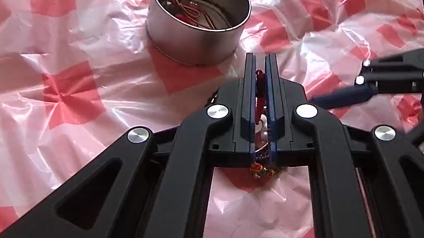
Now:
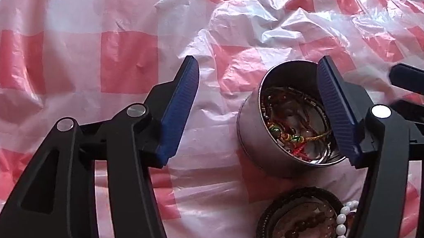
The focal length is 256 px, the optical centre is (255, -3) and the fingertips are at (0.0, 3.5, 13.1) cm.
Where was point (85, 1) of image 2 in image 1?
out of view
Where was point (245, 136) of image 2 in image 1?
[153, 32]
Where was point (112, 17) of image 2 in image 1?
out of view
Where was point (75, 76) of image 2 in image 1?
[11, 4]
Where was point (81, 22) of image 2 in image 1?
out of view
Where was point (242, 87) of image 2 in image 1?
[146, 0]
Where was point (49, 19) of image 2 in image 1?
out of view
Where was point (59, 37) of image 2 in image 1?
out of view
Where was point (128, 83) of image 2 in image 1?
[52, 8]
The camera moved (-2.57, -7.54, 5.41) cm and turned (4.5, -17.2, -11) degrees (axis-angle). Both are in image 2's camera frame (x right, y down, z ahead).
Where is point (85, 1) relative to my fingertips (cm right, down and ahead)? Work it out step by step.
In image 1: out of view, so can't triangulate
Depth ≈ 20.4 cm
Right of the camera ≈ -16.2 cm
Down from the camera ≈ 0.4 cm
From the fingertips = (right, down, depth) - fingertips = (-16.2, 0.4, 20.4) - (0.0, 3.5, 13.1) = (-16.2, -3.1, 7.3) cm
Between the fingers? no
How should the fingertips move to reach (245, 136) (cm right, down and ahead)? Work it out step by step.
In image 1: (153, 32)
Lens distortion: too large to triangulate
Depth ≈ 18.7 cm
Right of the camera ≈ -0.9 cm
Down from the camera ≈ 11.4 cm
From the fingertips = (right, down, depth) - fingertips = (-0.9, 11.4, 18.7) - (0.0, 3.5, 13.1) = (-0.9, 7.9, 5.6) cm
Between the fingers? no
